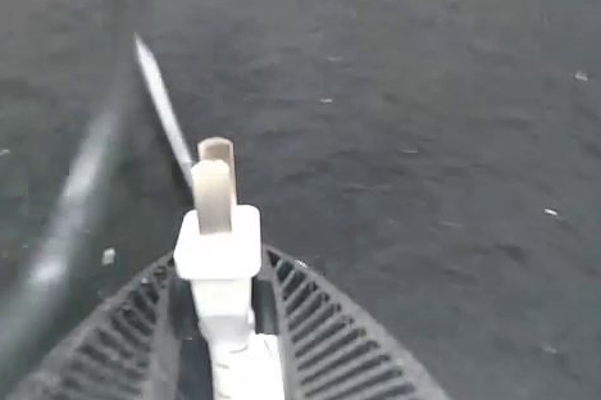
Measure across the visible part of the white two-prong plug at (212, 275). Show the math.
Actual size ≈ 1.4 cm
Endpoints: (178, 275), (255, 275)
Size in the image = 255 - 178 = 77 px
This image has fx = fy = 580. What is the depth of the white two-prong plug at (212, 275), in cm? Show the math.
Distance = focal length × actual size / size in the image = 580 × 1.4 / 77 = 10.5 cm
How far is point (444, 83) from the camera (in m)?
0.205
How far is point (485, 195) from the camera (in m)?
0.192
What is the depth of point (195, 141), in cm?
17.5
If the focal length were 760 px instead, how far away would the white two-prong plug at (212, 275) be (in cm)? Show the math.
Distance = focal length × actual size / size in the image = 760 × 1.4 / 77 = 13.8 cm
